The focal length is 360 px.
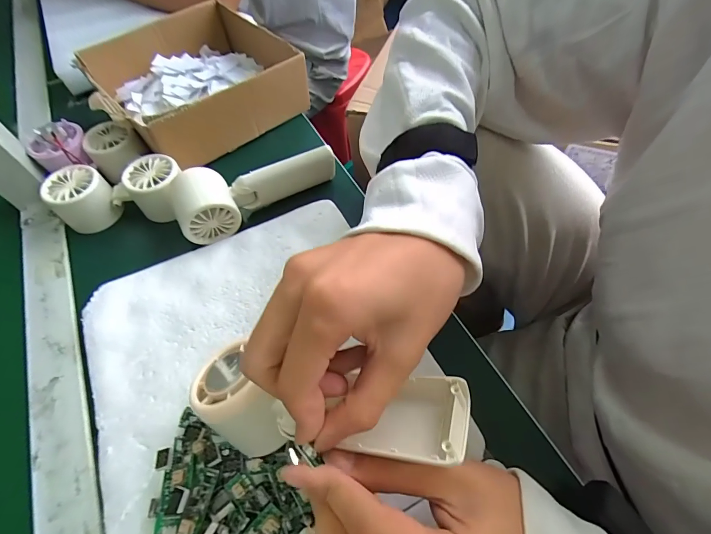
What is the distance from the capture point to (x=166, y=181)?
13.82 inches

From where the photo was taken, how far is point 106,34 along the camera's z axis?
0.547 m

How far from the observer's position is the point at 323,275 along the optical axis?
15.3 centimetres

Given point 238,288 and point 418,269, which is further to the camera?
point 238,288

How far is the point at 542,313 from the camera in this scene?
409mm

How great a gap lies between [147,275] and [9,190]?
20.0 cm

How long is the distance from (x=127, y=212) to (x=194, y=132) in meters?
0.113

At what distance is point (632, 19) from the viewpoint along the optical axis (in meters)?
0.193

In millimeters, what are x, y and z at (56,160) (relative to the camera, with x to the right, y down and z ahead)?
(-316, -112, 377)

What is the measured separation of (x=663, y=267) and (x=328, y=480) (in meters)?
0.225

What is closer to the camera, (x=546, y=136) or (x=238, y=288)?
(x=546, y=136)

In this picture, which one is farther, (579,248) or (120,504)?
(579,248)

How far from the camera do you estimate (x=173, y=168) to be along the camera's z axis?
36.1 cm

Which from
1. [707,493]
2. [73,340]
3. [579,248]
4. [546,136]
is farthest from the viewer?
[579,248]

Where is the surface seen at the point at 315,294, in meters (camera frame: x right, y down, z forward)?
(-0.016, 0.011, 0.145)

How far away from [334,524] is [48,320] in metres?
0.320

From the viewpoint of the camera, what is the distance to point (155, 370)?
288mm

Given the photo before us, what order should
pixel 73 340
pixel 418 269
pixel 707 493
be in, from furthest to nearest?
pixel 73 340 > pixel 707 493 > pixel 418 269

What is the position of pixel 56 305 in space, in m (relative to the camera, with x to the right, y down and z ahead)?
(-0.277, 0.036, 0.331)

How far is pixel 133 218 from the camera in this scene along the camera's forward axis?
38.5 cm

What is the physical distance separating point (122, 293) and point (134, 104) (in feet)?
0.836

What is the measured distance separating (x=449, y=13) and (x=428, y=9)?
0.049ft

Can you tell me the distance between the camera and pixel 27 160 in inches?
14.58
